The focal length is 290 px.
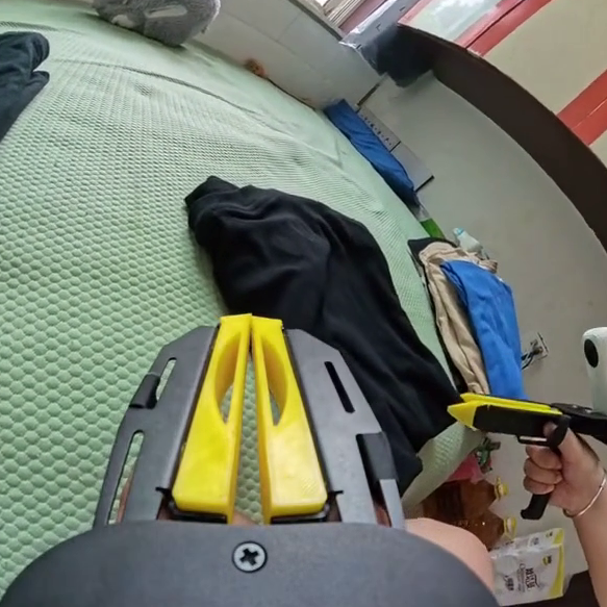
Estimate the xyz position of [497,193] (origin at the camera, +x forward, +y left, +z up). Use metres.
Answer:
(1.245, -0.966, 0.555)

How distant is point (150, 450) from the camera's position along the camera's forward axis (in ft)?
0.204

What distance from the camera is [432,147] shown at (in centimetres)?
146.4

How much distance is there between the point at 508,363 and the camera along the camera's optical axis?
1.552 ft

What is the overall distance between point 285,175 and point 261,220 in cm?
28.5

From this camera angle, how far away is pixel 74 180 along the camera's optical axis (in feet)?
0.621

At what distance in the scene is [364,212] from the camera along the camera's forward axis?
67.6 cm

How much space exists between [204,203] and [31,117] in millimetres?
221

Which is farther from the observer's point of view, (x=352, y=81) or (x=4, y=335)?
(x=352, y=81)

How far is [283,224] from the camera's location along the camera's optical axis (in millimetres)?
274

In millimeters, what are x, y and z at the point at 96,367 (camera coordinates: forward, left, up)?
(143, 123, -36)

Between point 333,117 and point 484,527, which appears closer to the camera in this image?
point 484,527

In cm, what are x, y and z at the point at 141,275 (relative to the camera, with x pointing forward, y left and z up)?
(19.8, 12.1, 2.4)

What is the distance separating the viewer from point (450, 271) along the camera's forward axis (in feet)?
1.933

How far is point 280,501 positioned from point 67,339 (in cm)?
16.1

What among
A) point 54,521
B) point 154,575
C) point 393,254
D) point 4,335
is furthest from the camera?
point 393,254

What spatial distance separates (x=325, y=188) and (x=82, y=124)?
1.527 ft

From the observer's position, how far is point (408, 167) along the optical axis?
155.3 cm

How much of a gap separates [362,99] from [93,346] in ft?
7.130

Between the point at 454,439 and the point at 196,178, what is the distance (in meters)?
0.531

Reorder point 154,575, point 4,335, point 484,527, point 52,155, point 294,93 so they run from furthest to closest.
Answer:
point 294,93 > point 484,527 > point 52,155 > point 4,335 > point 154,575

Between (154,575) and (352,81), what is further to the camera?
(352,81)

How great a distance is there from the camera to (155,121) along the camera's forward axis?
321 mm
